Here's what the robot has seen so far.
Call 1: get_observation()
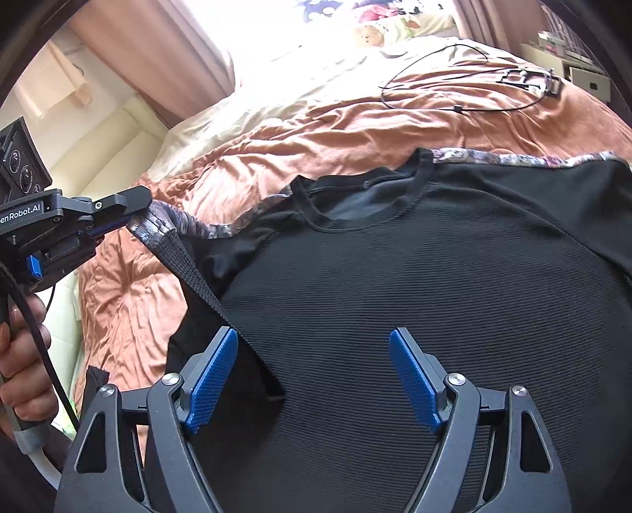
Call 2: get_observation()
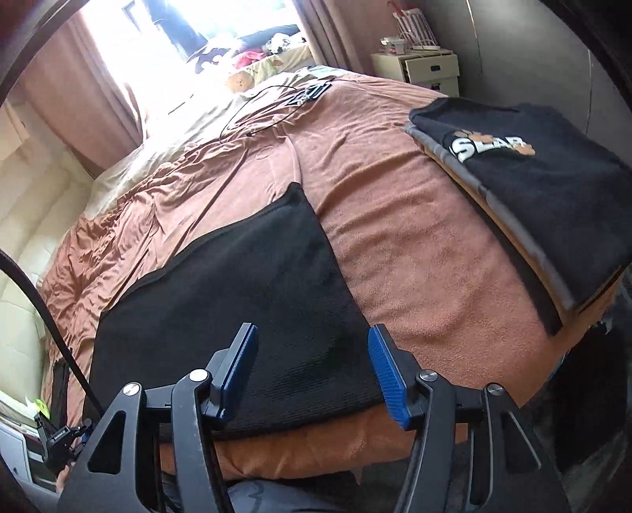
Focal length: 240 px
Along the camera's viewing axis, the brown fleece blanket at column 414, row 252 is 29.1 centimeters out.
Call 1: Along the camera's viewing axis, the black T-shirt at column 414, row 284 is 19.8 centimeters out.
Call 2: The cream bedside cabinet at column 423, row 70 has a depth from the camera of 96.9 centimeters.
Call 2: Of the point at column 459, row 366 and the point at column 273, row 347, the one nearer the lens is the point at column 459, row 366.
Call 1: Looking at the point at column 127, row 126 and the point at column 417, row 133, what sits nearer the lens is the point at column 417, row 133.
